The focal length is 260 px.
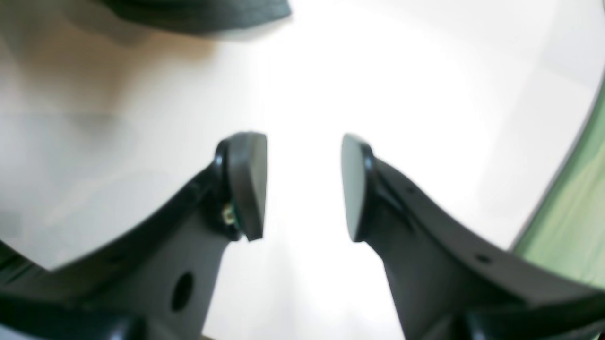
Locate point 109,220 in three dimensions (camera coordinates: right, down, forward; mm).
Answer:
(-143, 37, 190)

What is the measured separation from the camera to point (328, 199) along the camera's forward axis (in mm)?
232

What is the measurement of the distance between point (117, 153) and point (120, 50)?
72 millimetres

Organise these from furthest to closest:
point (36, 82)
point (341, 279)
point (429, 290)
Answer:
1. point (341, 279)
2. point (36, 82)
3. point (429, 290)

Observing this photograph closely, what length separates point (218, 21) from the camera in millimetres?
194

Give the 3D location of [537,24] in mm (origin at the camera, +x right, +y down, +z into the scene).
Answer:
(248, -155, 270)

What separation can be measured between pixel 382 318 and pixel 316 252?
0.106 metres

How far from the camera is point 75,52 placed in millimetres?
174

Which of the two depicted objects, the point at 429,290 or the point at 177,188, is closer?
the point at 429,290

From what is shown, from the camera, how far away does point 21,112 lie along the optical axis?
17.0 centimetres

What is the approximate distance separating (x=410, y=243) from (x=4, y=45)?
0.263m

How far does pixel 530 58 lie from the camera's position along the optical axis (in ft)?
0.891

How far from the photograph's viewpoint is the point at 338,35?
21.9 cm

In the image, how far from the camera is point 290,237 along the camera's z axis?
0.748 ft

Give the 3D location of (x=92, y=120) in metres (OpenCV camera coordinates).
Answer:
(-0.149, -0.035, 0.181)

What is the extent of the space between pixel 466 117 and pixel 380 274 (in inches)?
7.07

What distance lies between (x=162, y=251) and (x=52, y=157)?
185 mm

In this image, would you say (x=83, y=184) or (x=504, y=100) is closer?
(x=83, y=184)

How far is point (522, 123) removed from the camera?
27.7 cm

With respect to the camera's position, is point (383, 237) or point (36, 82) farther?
point (36, 82)

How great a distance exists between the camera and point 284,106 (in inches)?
8.41

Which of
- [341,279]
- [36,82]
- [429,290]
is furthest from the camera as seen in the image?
[341,279]

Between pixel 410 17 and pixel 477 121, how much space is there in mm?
124
